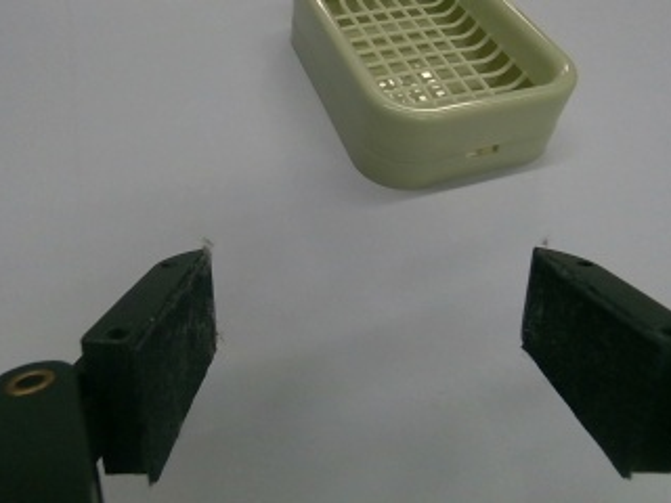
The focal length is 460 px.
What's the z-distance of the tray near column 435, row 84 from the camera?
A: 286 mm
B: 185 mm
B

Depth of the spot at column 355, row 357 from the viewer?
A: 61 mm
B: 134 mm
B

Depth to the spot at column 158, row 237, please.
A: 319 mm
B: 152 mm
B

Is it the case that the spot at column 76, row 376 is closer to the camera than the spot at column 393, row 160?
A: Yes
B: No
A

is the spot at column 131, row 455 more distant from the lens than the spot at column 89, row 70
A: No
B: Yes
A

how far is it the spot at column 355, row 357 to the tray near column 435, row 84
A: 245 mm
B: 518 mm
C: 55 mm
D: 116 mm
D

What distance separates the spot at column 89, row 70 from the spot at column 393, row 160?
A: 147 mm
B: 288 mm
A

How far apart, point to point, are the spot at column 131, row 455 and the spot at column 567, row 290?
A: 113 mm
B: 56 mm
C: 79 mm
C

